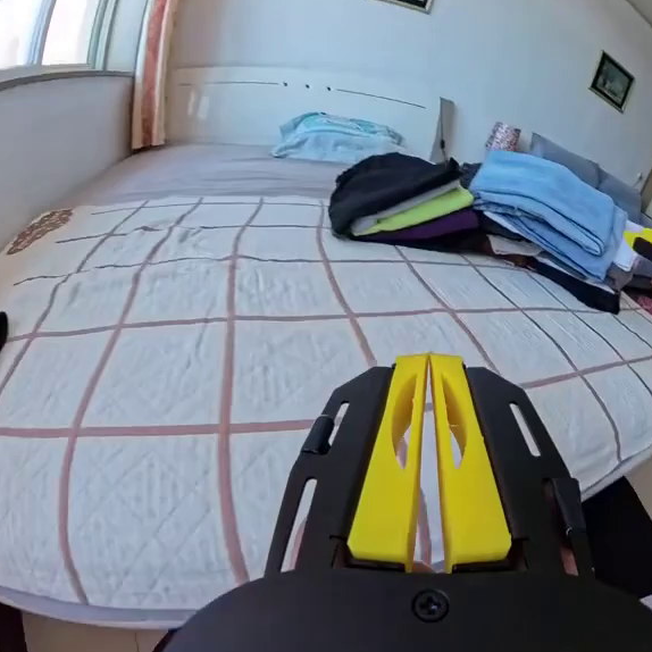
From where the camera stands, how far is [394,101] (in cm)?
204.4

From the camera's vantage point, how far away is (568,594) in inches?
1.23

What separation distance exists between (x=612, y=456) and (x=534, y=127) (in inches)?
121.47

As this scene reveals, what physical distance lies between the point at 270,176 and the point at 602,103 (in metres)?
3.415

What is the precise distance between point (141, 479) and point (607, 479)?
682 mm

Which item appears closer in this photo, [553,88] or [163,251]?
[163,251]

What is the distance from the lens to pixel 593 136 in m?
2.189

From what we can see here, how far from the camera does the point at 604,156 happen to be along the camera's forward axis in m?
2.309

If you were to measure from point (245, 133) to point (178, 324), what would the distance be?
2.097 meters

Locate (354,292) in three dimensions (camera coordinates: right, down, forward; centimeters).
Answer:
(5.3, -6.4, 60.2)

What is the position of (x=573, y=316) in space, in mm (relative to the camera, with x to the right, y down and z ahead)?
(600, -39, 623)

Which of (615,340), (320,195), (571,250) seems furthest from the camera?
(320,195)

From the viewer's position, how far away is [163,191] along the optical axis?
43.03 inches

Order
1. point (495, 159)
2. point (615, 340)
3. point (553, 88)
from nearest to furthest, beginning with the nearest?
point (615, 340)
point (495, 159)
point (553, 88)

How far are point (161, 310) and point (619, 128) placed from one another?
4.307 m

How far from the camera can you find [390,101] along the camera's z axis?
6.703ft

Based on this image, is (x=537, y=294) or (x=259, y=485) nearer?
(x=259, y=485)

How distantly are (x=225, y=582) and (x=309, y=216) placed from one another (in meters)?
0.886

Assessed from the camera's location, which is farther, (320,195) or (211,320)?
(320,195)

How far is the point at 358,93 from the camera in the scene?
1998mm

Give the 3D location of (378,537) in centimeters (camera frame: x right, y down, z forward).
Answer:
(0.9, 4.6, 5.9)

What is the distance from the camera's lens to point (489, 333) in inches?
20.90

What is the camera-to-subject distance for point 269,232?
0.804 m
